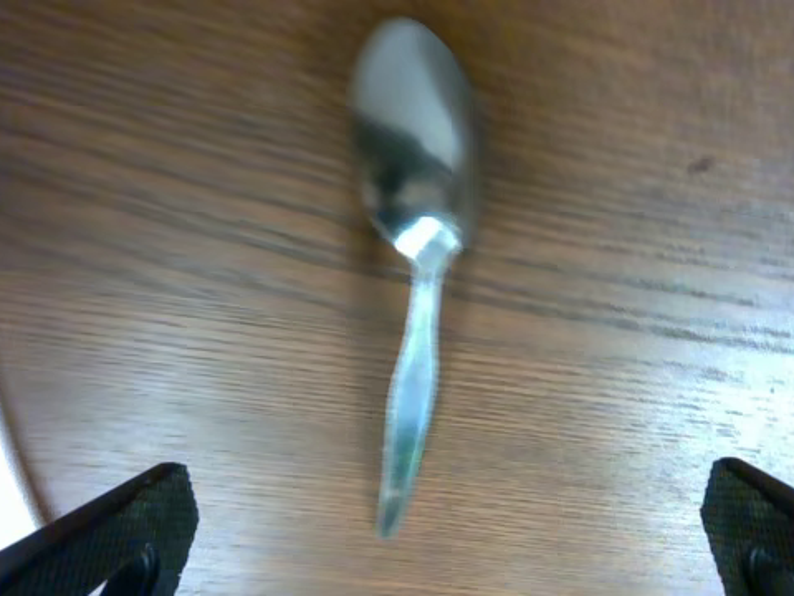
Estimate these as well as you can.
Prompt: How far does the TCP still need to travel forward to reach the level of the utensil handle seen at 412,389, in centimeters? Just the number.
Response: 4.2

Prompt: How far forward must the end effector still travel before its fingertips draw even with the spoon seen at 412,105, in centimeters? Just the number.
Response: 3.6

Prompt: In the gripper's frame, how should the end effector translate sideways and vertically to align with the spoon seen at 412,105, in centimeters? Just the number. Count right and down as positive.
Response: -0.7, -6.1

